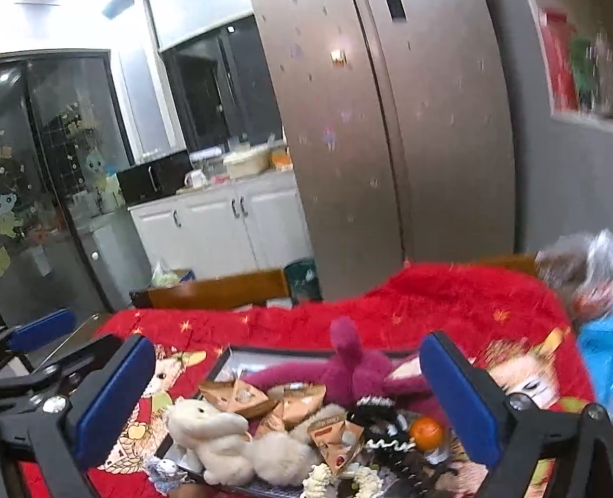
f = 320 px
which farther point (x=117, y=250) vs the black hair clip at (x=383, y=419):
point (x=117, y=250)
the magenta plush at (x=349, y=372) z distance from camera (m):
0.305
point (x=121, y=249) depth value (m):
2.101
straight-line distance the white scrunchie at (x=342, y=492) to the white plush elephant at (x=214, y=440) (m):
0.128
